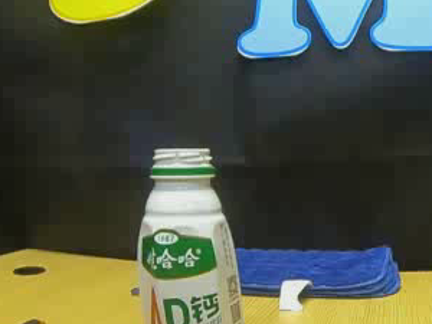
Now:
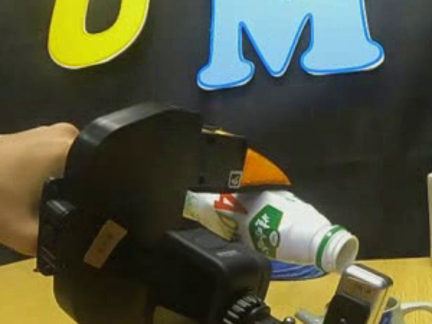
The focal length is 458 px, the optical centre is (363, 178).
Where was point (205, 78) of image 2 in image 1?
[247, 44]
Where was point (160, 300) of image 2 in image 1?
moved
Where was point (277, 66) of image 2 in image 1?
[340, 37]
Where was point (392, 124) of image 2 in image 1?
out of view
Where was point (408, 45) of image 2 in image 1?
out of view
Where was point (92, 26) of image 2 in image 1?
out of view
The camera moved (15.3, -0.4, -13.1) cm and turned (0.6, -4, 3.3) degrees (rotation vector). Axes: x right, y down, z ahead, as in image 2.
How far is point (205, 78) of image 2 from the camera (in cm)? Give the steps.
In image 1: (247, 44)
Lens distortion: too large to triangulate
Depth by eye ≈ 80.2 cm
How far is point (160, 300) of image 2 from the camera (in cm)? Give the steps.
In image 1: it moved, so can't triangulate
Depth by eye ≈ 19.8 cm
